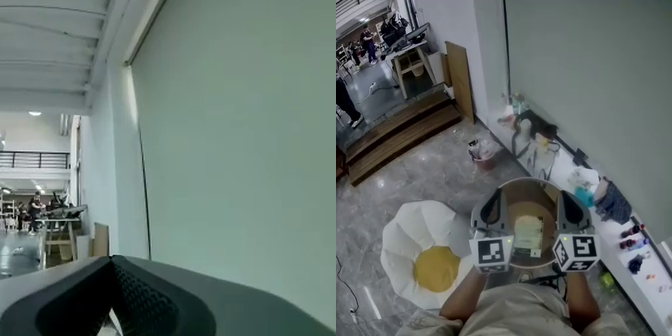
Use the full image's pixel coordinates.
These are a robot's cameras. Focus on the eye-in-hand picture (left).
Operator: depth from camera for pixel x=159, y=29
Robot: about 115.7 cm
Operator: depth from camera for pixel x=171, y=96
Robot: about 110.3 cm
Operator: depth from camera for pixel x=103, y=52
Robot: about 153.4 cm
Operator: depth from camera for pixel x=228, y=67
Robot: about 73.3 cm
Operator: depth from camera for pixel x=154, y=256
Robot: about 123.4 cm
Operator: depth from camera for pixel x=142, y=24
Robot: about 121.3 cm
